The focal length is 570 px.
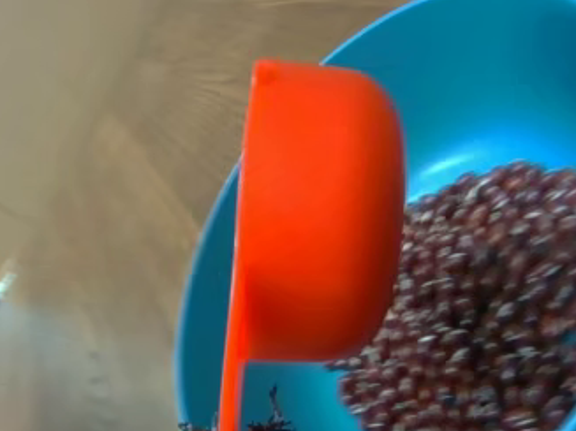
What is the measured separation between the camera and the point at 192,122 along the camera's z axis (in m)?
0.594

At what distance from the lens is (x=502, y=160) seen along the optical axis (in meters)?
0.213

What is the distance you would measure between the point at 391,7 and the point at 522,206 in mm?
257

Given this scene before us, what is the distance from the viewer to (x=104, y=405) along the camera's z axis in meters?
0.466

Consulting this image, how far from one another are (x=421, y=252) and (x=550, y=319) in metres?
0.059

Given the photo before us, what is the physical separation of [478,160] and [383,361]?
8.3cm

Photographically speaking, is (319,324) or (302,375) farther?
(302,375)

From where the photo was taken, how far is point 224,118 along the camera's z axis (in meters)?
0.538

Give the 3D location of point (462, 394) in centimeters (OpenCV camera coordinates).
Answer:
(5.5, 5.7, 18.2)

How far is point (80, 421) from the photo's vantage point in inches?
19.21

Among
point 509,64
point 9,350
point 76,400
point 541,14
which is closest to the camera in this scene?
point 541,14

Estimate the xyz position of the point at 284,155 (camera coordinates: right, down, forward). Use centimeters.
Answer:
(-0.1, -1.0, 9.8)

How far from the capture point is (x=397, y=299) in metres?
0.216

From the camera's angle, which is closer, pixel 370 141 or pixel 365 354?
pixel 370 141

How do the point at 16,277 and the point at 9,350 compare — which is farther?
the point at 16,277

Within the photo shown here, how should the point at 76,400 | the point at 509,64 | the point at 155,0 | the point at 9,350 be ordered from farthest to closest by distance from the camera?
the point at 155,0 > the point at 9,350 > the point at 76,400 > the point at 509,64

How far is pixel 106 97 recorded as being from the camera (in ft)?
2.944

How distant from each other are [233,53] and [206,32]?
0.380 feet

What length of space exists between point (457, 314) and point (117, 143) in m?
0.666

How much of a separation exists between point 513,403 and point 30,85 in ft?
2.764

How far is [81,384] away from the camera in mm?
523

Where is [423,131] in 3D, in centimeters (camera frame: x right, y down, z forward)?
(5.2, -3.2, 22.8)

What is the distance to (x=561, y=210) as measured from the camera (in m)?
0.180
